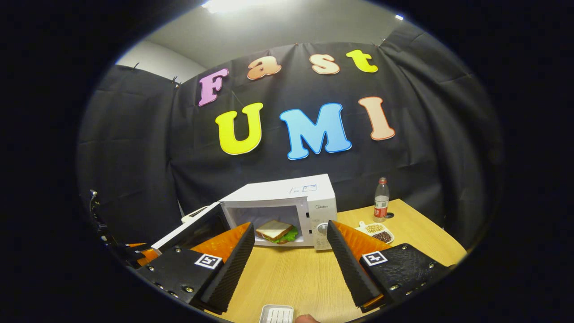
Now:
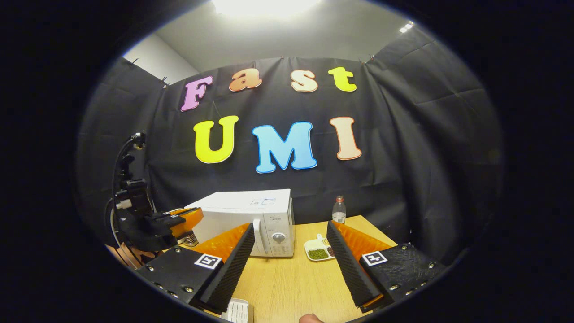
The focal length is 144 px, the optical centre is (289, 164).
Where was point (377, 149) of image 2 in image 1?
[409, 128]
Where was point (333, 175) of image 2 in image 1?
[369, 156]
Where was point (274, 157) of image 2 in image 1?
[306, 141]
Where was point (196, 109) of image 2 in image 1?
[215, 102]
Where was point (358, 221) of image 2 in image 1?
[397, 205]
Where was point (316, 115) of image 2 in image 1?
[344, 96]
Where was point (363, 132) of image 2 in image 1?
[393, 111]
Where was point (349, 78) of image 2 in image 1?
[368, 60]
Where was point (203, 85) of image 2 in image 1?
[219, 78]
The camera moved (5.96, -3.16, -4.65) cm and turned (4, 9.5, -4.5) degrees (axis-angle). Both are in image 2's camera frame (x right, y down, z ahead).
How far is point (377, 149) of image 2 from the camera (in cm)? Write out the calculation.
In image 1: (409, 128)
Lens distortion: too large to triangulate
Depth ≈ 80.1 cm
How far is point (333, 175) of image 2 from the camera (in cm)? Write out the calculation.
In image 1: (369, 156)
Lens distortion: too large to triangulate
Depth ≈ 80.2 cm
